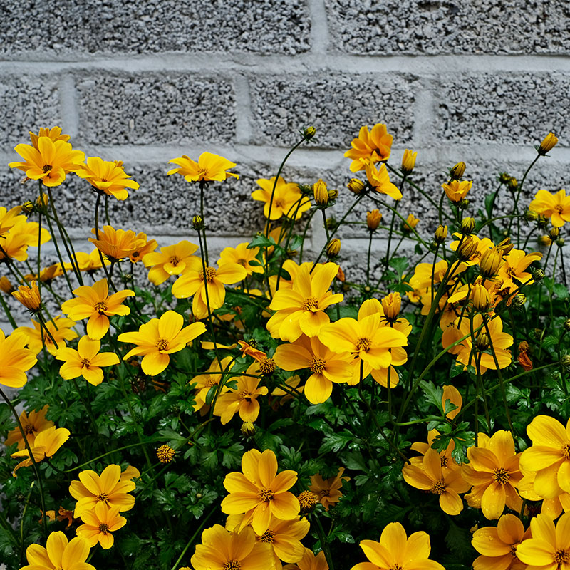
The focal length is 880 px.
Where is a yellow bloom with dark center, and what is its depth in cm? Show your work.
Pixel: (160, 340)
Edges: (124, 359), (203, 323)
Span in pixels = sqrt((203 - 124)^2 + (359 - 323)^2) = 87 px
Physical span: about 5.2 cm
Distance from the camera = focal length * physical span / span in pixels = 880 * 5.2 / 87 = 52.6 cm
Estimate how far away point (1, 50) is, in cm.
70.2
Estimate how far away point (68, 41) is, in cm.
69.7
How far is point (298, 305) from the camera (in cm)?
49.9
